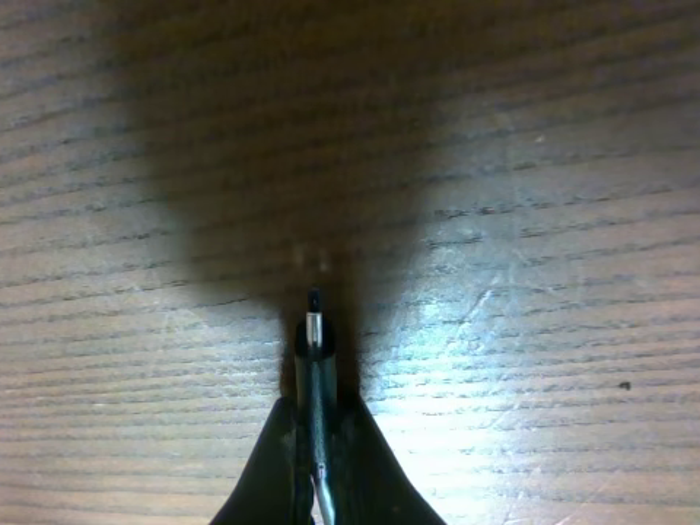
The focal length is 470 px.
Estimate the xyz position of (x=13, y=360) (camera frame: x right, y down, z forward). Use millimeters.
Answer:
(-68, 20, 89)

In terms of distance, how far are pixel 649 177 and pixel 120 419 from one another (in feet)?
0.348

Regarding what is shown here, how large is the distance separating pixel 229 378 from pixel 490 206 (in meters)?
0.057

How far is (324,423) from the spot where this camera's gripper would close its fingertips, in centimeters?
1.3

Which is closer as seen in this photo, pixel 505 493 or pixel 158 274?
pixel 158 274

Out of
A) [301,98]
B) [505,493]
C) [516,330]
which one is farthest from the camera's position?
[505,493]

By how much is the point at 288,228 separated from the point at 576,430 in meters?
0.071

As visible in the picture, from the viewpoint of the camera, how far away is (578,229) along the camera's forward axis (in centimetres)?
6.9

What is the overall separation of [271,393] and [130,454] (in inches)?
1.76

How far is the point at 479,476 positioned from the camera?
10.9 centimetres

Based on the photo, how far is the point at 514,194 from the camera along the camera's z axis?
66 millimetres

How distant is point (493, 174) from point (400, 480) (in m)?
0.042

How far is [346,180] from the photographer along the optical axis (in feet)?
0.213

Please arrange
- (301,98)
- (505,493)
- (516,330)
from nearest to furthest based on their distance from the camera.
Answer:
(301,98), (516,330), (505,493)

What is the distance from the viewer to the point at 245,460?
0.108 meters

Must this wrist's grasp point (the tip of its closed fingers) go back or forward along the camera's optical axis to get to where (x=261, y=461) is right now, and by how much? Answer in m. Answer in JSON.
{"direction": "back", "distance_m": 0.024}

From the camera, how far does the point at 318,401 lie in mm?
85

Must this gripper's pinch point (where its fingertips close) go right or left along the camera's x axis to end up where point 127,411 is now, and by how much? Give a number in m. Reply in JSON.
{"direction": "left", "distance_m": 0.038}

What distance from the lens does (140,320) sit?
0.081 meters

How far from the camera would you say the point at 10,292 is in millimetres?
78

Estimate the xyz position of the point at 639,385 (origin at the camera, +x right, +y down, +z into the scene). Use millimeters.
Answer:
(51, 22, 89)

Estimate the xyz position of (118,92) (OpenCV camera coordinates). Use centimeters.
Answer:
(-3.0, -2.2, 5.7)

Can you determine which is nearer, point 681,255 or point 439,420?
point 681,255

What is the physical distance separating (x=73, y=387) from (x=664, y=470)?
12.5 centimetres

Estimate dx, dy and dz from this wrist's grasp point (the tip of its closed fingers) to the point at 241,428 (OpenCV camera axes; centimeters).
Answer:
(-1.4, 0.1, 0.6)

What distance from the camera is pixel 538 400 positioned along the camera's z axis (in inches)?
3.63
